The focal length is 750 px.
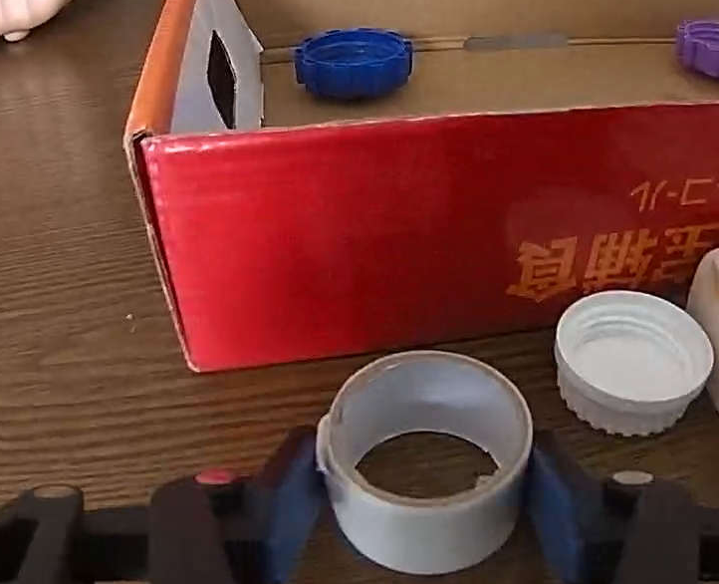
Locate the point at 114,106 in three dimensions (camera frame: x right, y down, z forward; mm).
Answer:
(-120, -88, 339)

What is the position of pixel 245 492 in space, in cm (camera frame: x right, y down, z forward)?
(-1.8, 3.1, 11.2)

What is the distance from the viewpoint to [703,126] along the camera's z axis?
0.165m

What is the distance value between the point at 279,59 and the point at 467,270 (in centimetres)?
22.0

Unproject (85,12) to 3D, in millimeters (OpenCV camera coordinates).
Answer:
(-195, -192, 470)

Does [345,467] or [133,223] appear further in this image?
[133,223]

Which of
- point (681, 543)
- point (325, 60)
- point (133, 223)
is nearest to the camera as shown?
point (681, 543)

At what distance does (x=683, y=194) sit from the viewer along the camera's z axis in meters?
0.179

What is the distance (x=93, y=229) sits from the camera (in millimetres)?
256

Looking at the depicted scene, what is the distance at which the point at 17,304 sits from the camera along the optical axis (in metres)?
0.224

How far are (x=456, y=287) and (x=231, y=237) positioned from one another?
5.8cm

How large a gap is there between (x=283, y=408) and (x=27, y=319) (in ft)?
0.306

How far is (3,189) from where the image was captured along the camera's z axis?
28.3cm

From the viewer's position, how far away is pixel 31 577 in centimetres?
7.5

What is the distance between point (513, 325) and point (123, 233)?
5.48 inches

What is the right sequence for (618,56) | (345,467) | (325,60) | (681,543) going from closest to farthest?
(681,543), (345,467), (325,60), (618,56)

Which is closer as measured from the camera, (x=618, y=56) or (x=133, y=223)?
(x=133, y=223)

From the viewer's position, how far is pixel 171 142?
0.499 ft

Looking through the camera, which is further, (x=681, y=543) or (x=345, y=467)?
(x=345, y=467)

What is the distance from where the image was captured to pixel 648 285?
19.8cm

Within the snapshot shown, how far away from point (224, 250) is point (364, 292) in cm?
3.7

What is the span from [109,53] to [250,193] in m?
0.294

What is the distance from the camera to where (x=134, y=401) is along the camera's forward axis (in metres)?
0.191
